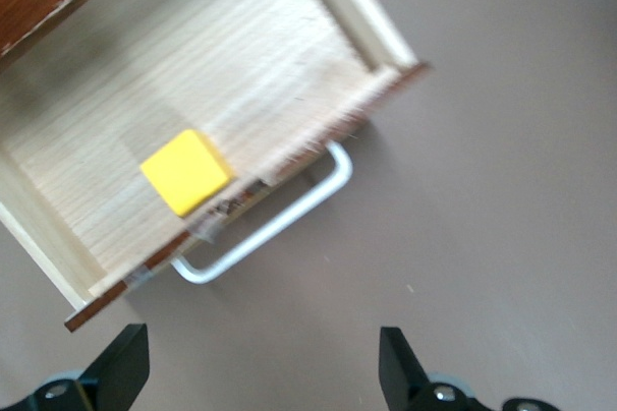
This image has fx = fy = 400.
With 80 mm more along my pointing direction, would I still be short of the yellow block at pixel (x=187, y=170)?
Yes.
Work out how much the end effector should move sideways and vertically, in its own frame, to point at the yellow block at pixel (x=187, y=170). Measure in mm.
Move 67 mm to the left and 61 mm up.
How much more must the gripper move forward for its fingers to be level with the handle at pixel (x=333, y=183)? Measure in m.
That'd be 0.157 m.
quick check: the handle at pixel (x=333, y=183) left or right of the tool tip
The answer is right.
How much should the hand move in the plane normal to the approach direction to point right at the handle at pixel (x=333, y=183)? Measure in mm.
In the gripper frame, pointing the fingers straight at the handle at pixel (x=333, y=183) calls for a shift of 44 mm to the right and 49 mm up.
